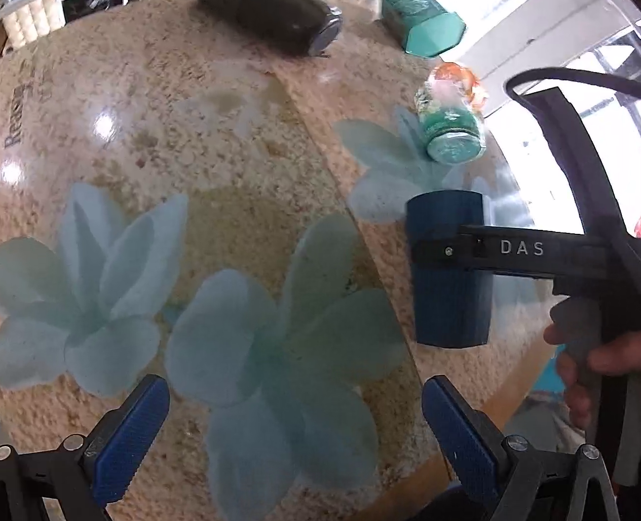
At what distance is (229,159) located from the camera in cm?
21.6

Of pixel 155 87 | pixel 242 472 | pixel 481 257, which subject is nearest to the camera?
pixel 481 257

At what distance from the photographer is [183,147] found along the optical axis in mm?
204

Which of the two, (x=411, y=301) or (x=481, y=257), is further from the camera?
(x=411, y=301)

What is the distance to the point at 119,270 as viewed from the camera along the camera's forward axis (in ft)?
0.553

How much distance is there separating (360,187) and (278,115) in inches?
3.75

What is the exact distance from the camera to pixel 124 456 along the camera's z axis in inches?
2.41

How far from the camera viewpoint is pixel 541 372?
32.7 centimetres

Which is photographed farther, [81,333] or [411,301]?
[411,301]

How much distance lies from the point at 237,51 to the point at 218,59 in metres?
0.024

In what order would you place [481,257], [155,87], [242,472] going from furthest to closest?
[155,87] → [242,472] → [481,257]

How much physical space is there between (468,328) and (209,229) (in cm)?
19.8

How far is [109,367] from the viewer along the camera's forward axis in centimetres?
15.2

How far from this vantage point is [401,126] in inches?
11.82

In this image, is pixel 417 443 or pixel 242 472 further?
pixel 417 443

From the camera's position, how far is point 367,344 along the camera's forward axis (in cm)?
22.6

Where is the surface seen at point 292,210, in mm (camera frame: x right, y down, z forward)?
(-21, -37, 226)

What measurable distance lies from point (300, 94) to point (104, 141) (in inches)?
6.99

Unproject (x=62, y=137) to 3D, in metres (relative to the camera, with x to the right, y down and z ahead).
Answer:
(-0.204, -0.109, 0.164)

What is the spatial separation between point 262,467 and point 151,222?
189 mm

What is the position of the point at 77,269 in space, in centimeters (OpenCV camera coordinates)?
(-16.3, 0.1, 15.6)

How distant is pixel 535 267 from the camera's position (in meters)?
0.119

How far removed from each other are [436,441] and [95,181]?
0.364 meters
